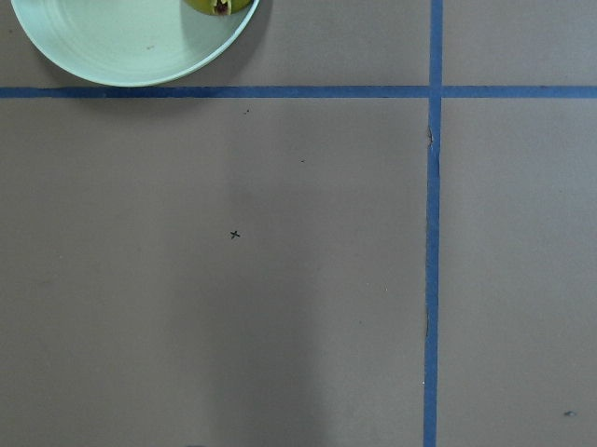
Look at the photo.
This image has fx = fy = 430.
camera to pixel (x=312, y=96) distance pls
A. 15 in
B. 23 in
A

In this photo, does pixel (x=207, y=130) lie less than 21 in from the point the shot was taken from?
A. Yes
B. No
A

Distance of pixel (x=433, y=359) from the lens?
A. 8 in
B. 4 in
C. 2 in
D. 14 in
D

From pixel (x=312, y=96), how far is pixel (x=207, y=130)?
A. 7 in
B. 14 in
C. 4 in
C

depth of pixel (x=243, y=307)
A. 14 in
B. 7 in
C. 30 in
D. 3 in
A

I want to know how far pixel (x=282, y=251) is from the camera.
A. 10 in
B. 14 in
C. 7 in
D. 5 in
B

